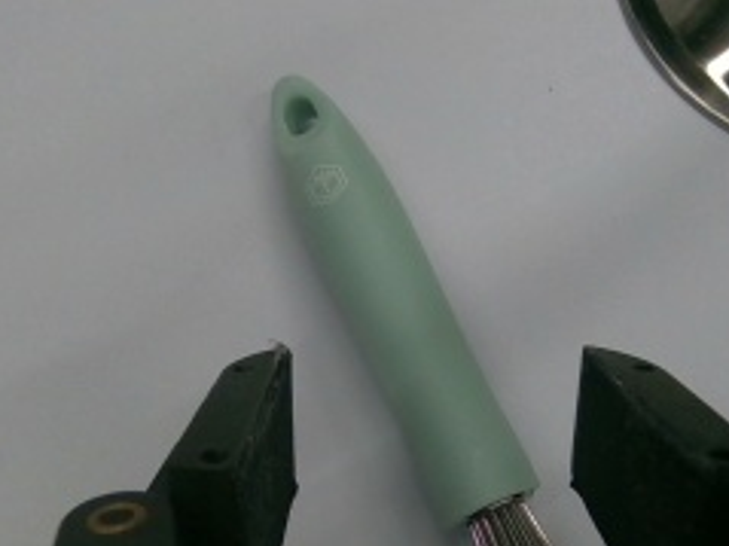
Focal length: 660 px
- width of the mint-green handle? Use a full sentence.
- The real width of the mint-green handle is roughly 2.2 cm.
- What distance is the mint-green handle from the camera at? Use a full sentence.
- The z-distance from the camera to the mint-green handle is 13.3 cm.
